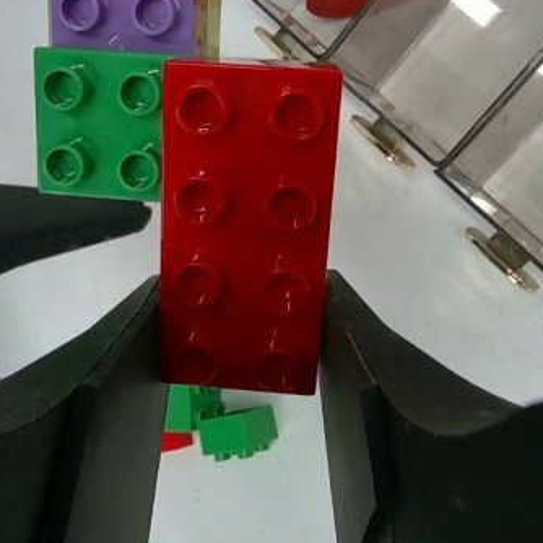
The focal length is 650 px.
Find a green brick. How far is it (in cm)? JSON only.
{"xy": [95, 121], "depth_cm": 13.6}
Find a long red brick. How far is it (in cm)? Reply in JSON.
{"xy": [241, 218], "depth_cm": 12.0}
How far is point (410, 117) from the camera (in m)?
0.344
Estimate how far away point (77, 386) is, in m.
0.083
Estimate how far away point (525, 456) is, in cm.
3.5
